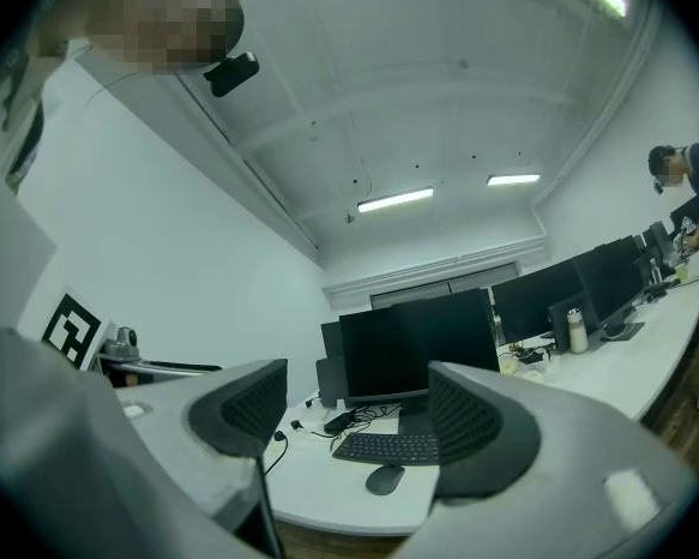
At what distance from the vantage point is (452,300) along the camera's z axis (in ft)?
1.930

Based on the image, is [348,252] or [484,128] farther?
[348,252]

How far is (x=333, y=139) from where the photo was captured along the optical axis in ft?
6.872

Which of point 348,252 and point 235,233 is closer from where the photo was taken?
point 235,233

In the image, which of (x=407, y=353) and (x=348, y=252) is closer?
(x=407, y=353)

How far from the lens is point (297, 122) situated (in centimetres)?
165.1

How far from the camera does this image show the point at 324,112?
5.168 ft

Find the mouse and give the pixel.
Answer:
(384, 479)

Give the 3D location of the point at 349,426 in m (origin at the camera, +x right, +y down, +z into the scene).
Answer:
(-0.002, 0.555, 0.580)

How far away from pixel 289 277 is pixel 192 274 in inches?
56.19

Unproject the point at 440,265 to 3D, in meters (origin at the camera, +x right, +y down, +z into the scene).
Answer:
(1.792, -0.264, 3.332)

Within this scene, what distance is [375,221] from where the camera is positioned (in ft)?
12.376

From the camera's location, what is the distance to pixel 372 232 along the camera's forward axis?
395.3 centimetres

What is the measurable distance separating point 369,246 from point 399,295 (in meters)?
1.255

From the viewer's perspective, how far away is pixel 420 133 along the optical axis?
2060 mm

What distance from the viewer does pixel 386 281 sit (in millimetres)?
3575

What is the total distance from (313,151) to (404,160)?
4.644ft

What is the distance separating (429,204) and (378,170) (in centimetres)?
142.7
